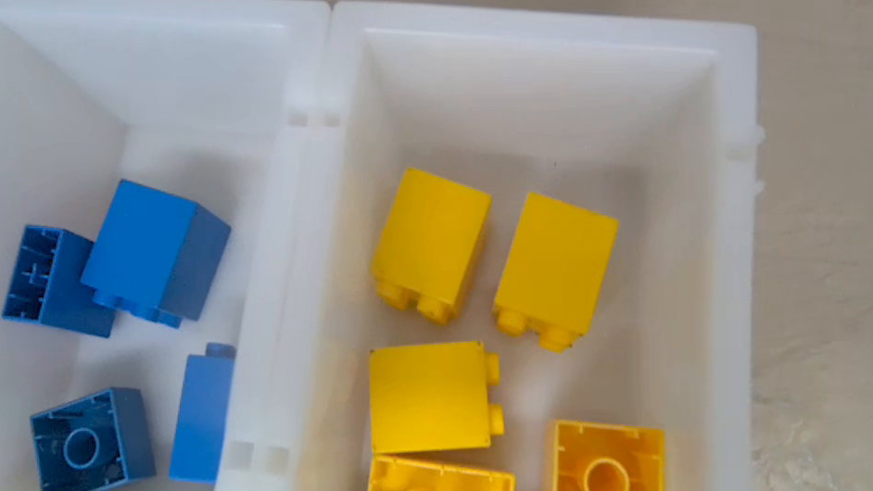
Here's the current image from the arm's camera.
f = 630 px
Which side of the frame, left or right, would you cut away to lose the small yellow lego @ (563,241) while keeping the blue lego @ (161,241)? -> right
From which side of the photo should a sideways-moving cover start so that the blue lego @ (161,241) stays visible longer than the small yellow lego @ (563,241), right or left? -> right
